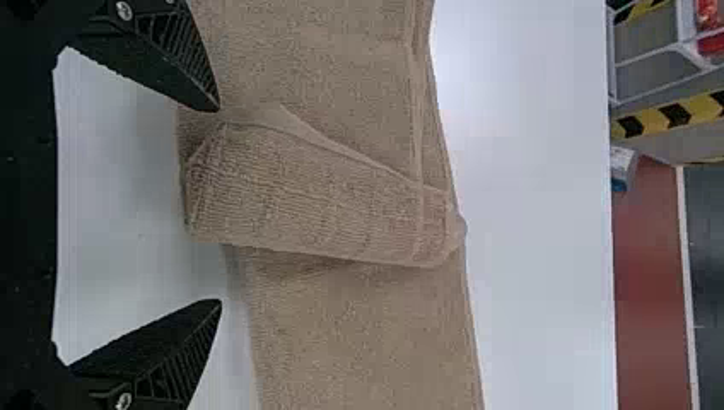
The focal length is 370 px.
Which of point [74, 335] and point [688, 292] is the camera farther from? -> point [688, 292]
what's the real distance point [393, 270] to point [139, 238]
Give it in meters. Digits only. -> 0.156
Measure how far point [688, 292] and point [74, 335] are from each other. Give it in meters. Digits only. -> 3.073
